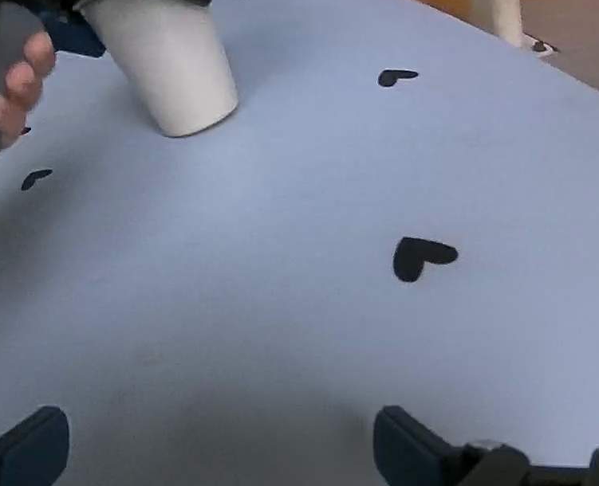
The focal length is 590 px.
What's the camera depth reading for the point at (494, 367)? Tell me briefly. 0.179 m.
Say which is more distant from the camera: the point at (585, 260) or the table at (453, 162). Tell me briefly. The table at (453, 162), it's more distant.
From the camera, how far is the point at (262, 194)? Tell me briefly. Maybe 0.288 m.
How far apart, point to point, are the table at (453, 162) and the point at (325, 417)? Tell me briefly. 0.144 m
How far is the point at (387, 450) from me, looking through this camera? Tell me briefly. Maybe 0.120 m.
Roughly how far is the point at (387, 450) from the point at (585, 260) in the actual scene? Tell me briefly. It comes to 0.127 m.
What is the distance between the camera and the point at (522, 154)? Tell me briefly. The depth is 0.264 m.
